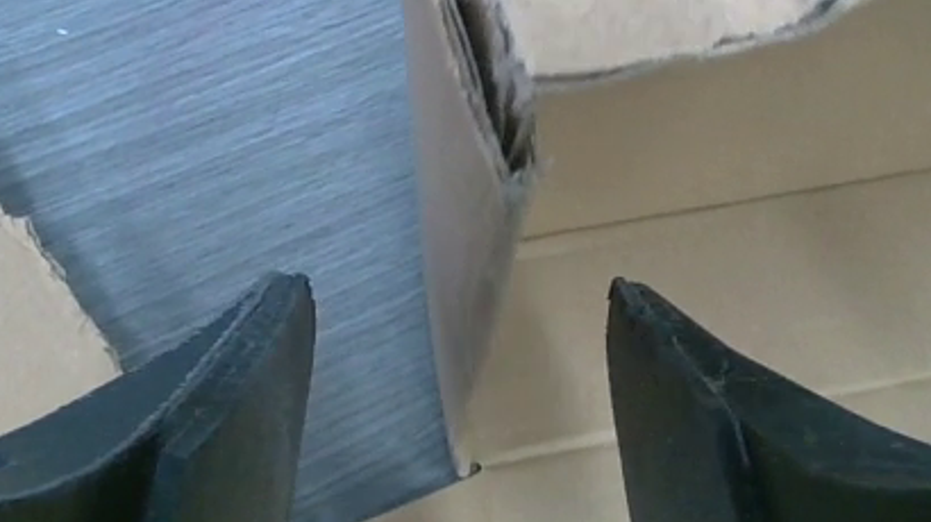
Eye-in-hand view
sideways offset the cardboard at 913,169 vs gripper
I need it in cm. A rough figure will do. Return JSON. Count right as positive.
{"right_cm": 13}
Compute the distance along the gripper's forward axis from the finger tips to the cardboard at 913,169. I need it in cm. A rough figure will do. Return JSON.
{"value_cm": 9}
